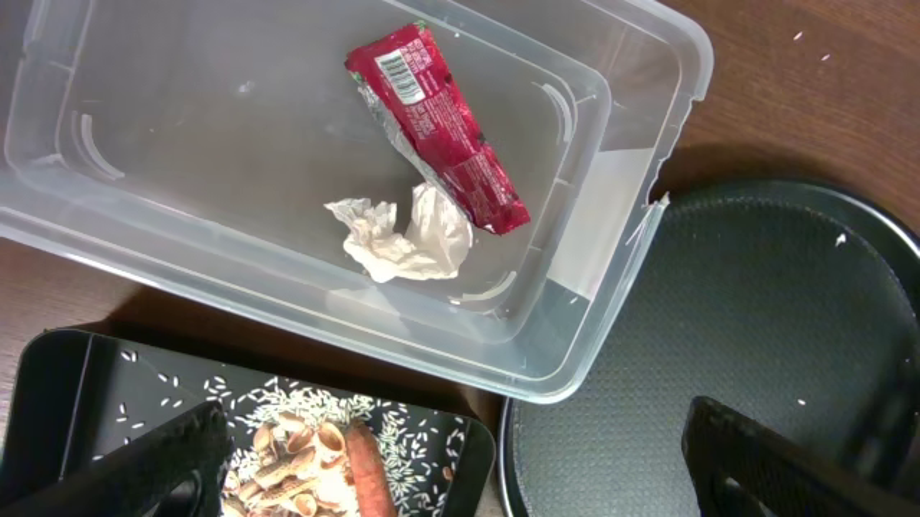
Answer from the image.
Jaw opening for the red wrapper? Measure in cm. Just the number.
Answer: 4.4
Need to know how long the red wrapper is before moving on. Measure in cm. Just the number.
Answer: 12.7
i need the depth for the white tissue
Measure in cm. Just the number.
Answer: 27.3
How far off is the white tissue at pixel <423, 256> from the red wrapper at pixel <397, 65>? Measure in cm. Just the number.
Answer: 11.2
